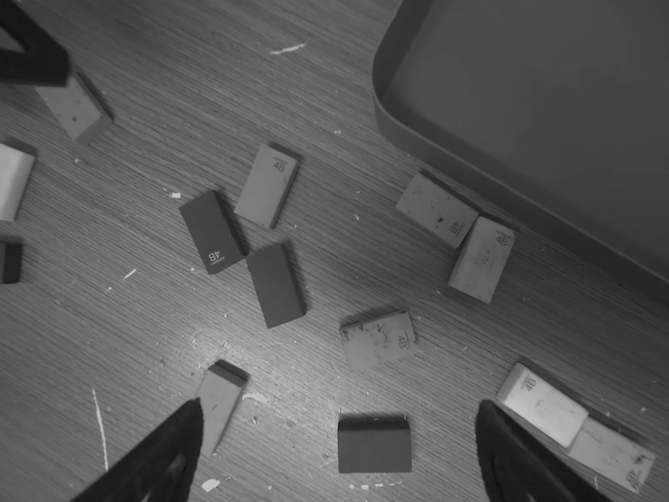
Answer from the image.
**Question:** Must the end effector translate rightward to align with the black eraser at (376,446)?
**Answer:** Yes

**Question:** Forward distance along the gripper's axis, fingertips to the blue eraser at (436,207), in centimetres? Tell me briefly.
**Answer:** Close to 10.1 cm.

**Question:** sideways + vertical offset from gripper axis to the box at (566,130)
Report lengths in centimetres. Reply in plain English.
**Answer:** 13.5 cm right and 7.3 cm up in the gripper's own frame.

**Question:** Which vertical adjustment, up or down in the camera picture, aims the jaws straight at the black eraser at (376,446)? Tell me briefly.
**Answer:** That's a move down.

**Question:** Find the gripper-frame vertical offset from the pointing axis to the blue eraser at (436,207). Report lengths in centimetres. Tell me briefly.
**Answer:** About 3.4 cm up.

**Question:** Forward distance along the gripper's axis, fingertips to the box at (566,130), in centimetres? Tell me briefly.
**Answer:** The box at (566,130): 12.6 cm.

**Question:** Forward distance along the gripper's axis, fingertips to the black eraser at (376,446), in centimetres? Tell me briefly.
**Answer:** Looks like 4.0 cm.

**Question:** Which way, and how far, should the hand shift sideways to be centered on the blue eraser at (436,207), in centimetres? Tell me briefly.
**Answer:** That's 5.3 cm right.

